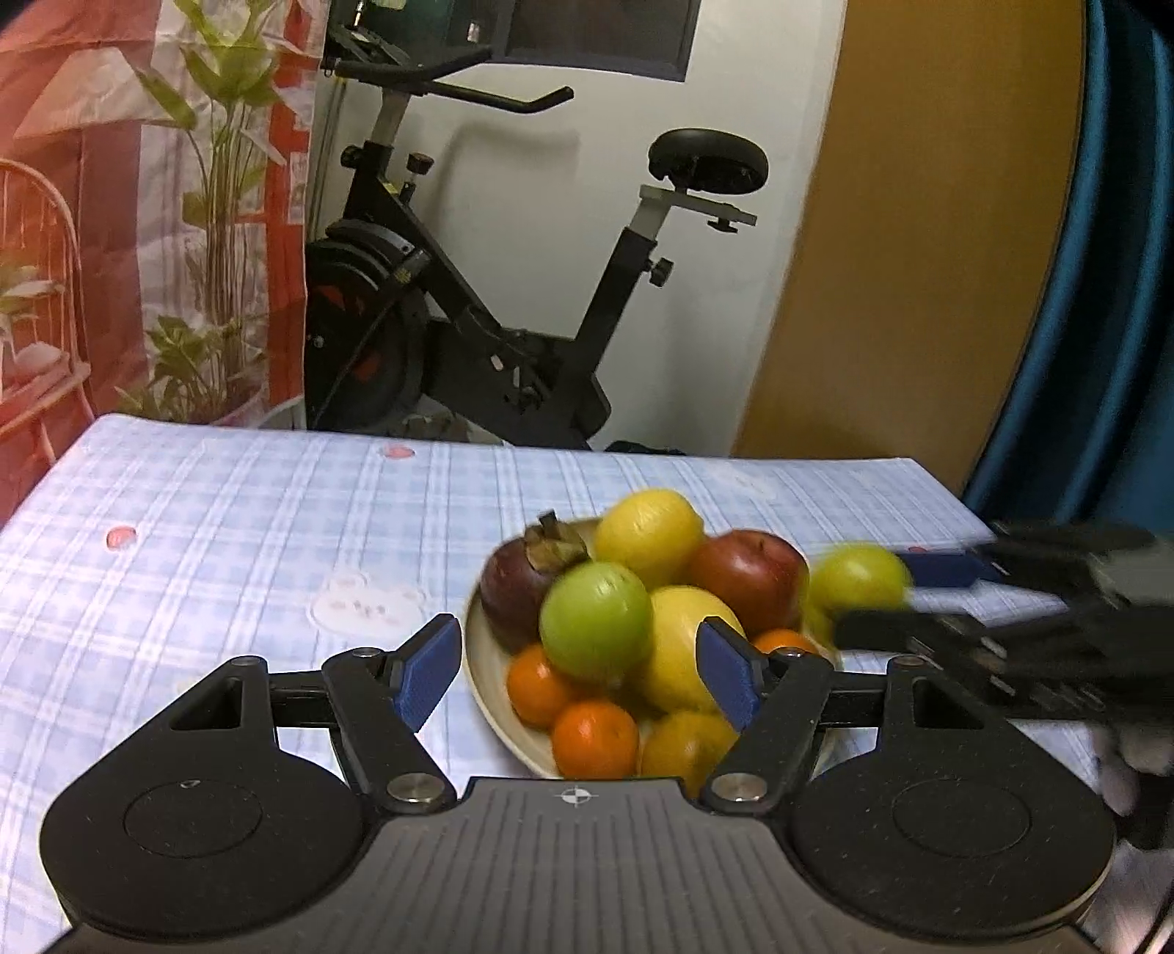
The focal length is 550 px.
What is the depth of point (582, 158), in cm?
105.7
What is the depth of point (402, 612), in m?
0.275
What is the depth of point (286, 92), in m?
0.672
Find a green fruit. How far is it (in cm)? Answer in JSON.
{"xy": [596, 610], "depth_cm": 19.9}
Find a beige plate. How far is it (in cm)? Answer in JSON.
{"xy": [486, 664], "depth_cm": 23.6}
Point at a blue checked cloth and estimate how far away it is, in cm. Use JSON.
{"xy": [242, 521], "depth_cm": 30.6}
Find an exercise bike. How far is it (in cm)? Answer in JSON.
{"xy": [376, 349], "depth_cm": 109.7}
